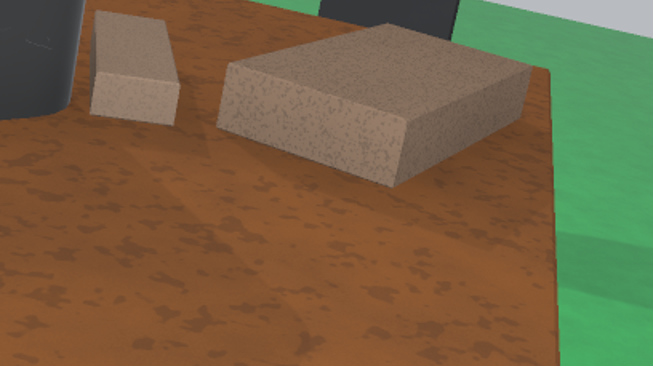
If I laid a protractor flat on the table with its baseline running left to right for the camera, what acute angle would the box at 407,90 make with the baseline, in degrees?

64

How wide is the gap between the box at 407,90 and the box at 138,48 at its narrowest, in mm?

20

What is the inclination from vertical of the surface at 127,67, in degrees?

89

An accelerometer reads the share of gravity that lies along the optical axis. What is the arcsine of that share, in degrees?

18

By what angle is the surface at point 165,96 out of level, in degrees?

90

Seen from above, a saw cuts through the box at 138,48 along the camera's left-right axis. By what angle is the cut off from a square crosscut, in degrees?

14

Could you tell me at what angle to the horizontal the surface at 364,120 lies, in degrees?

90

